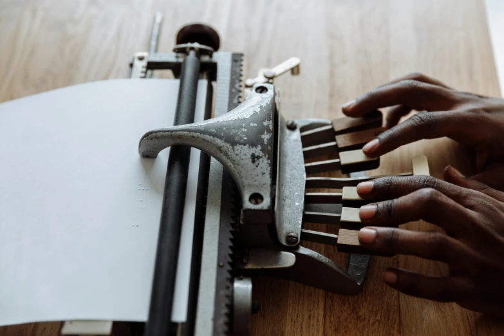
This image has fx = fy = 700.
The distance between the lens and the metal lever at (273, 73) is 56.6 centimeters.
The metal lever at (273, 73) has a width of 0.9 centimeters.
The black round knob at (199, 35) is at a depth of 58.1 centimeters.
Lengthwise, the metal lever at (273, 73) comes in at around 5.0 centimeters.
